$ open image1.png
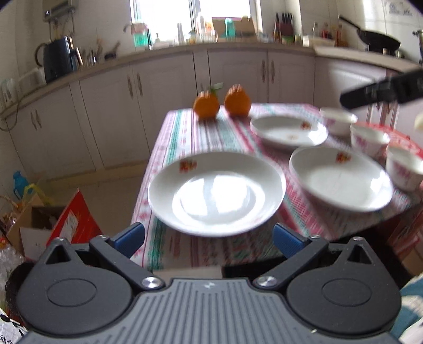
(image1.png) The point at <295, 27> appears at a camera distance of 119 cm.
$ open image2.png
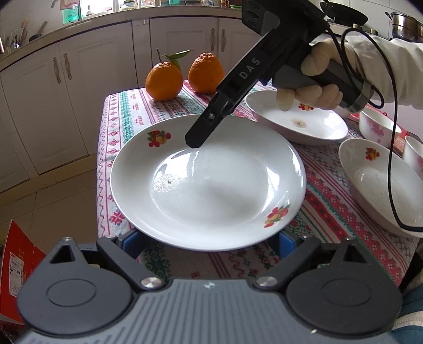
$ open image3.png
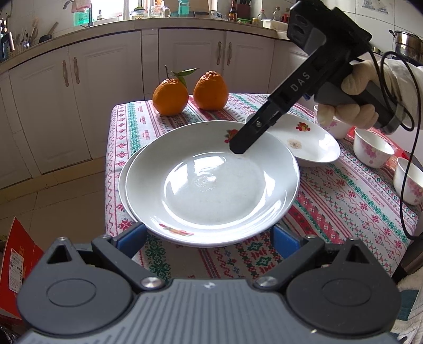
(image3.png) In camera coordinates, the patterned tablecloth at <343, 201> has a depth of 24 cm.
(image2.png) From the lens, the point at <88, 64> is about 70 cm away.
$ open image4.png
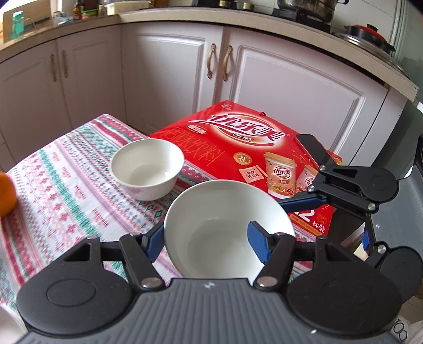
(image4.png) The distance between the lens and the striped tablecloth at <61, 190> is 28 cm.
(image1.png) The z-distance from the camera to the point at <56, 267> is 5 cm.
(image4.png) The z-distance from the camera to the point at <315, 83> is 52 cm.
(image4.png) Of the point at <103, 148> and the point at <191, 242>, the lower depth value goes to the point at <191, 242>.
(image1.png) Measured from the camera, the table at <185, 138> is 48 cm away.
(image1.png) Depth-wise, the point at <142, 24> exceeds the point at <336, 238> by 88 cm.
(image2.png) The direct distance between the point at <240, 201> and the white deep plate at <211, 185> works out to 3 cm.
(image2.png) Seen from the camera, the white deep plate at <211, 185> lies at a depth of 19 cm.
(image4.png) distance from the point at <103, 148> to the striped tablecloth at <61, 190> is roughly 13 cm
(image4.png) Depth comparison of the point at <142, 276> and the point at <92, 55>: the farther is the point at <92, 55>.
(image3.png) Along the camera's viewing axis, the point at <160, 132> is 35 cm out.
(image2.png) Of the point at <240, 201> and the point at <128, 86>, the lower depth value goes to the point at <240, 201>.
